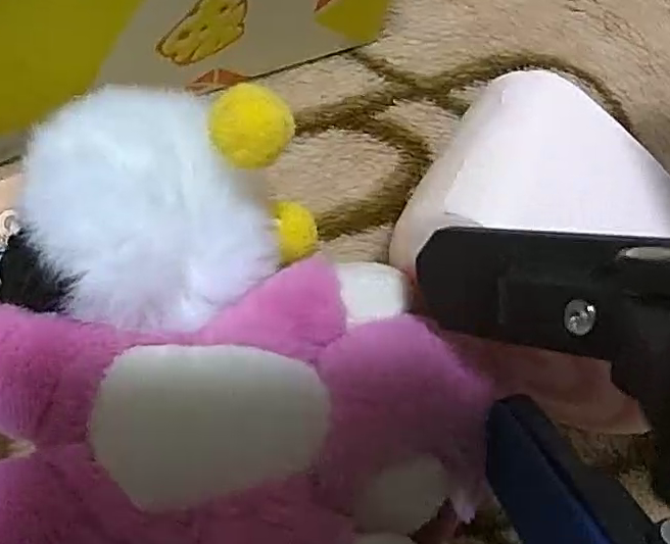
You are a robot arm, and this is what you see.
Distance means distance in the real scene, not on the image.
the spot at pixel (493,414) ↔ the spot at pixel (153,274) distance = 6.6 cm.
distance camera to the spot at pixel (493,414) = 10.8 cm.
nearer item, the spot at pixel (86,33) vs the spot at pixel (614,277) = The spot at pixel (614,277).
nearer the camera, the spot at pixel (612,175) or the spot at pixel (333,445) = The spot at pixel (333,445).
